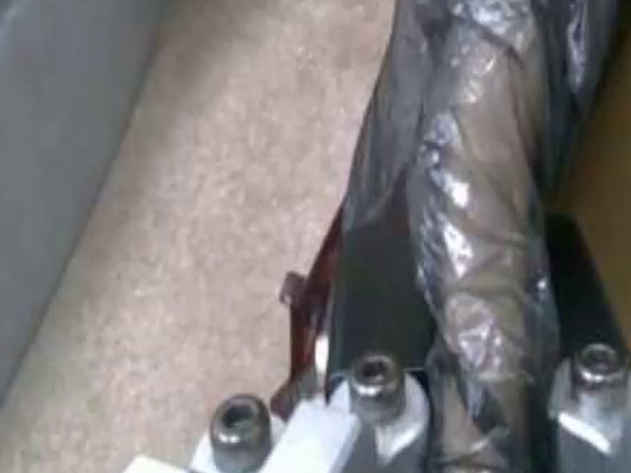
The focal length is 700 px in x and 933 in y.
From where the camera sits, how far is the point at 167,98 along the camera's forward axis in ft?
2.437

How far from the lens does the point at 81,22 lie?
0.647 metres

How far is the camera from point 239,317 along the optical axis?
0.612 metres

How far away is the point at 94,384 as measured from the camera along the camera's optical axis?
0.610m

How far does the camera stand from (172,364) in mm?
605

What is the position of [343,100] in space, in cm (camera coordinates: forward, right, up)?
(68.6, 2.8, 10.0)

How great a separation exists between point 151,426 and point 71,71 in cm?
24.3

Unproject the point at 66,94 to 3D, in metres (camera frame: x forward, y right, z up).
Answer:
(0.643, -0.216, 0.095)

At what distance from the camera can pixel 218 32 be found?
77.0 centimetres

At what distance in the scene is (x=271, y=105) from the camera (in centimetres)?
70.3

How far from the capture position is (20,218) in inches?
23.88

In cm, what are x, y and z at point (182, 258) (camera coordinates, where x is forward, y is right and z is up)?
(64.9, -11.6, -1.3)

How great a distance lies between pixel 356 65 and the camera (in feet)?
2.301
